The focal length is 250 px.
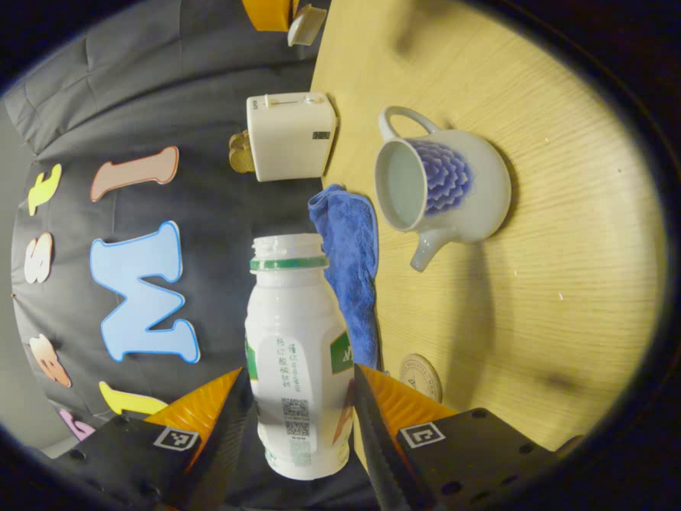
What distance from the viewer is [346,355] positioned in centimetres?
10.8

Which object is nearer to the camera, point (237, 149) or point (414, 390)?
point (414, 390)

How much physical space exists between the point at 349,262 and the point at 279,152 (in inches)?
10.23

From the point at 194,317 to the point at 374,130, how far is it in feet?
1.792

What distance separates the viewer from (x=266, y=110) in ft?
1.060

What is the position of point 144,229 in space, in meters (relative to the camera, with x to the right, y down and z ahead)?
(-0.482, -0.082, 0.465)

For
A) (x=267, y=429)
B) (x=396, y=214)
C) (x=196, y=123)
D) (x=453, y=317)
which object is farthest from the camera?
(x=196, y=123)

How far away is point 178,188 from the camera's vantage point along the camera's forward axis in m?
0.500

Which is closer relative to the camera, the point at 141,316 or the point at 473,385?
the point at 473,385

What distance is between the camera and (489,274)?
0.148 metres

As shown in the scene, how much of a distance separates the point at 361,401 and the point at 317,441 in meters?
0.034

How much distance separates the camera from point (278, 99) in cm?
32.7

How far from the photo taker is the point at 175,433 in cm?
4.9

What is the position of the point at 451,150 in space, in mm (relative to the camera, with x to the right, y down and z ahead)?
(56, -57, 100)

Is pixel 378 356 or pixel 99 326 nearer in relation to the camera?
pixel 378 356

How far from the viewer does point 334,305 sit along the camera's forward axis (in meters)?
0.110

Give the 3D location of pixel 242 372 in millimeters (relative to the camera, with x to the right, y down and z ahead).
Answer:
(-53, 76, 116)

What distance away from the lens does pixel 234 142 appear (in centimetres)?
41.0

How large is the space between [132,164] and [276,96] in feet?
1.669

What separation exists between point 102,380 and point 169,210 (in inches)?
25.25

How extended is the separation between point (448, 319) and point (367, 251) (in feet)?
0.574

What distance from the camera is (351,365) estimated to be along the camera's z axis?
110 mm

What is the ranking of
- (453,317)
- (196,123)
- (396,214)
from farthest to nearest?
(196,123), (453,317), (396,214)
